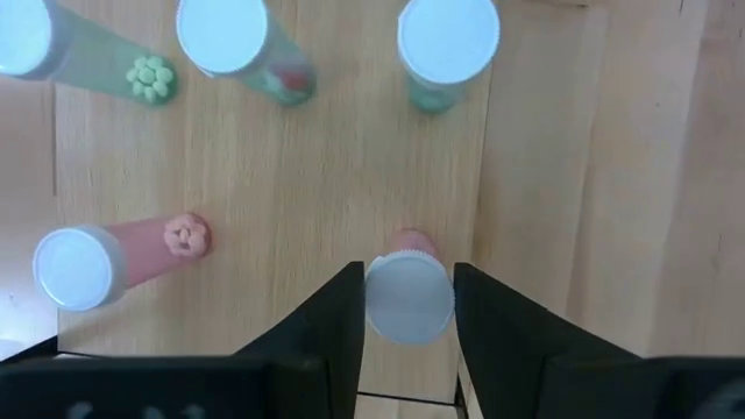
<question>Please report the distance between the lens and the pink bottle at (408,292). Answer in mm. Reply in plain English.</question>
<answer>About 108 millimeters.</answer>
<question>Move the jaws to point at the pink bottle at (408,292): how far each way? Answer in mm. Reply in plain English.</question>
<answer>Roughly 1 millimeter left and 3 millimeters down.</answer>
